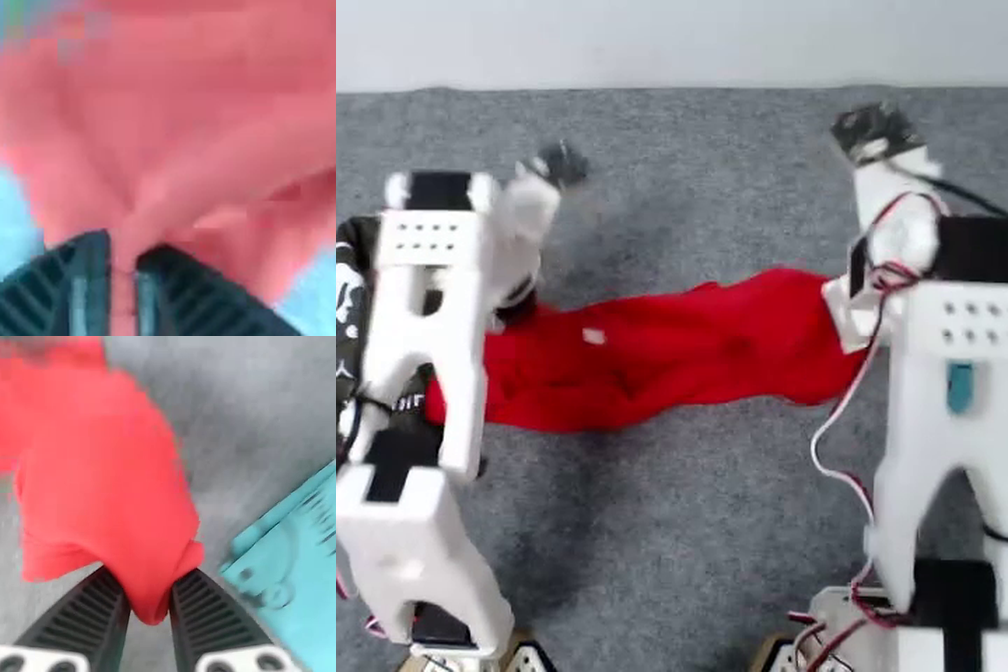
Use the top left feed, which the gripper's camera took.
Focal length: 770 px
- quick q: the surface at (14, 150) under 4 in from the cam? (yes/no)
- no
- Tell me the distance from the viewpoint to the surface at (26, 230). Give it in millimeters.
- From the viewpoint of this photo, the surface at (26, 230) is 205 mm away.
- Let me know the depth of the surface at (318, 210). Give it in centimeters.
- The surface at (318, 210) has a depth from the camera of 18.2 cm.
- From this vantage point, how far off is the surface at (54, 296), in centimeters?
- From the lens, the surface at (54, 296) is about 11.2 cm away.
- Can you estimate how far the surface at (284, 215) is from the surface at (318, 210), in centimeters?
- The direct distance between the surface at (318, 210) and the surface at (284, 215) works out to 0.8 cm.
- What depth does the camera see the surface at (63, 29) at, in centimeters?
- The depth of the surface at (63, 29) is 16.8 cm.
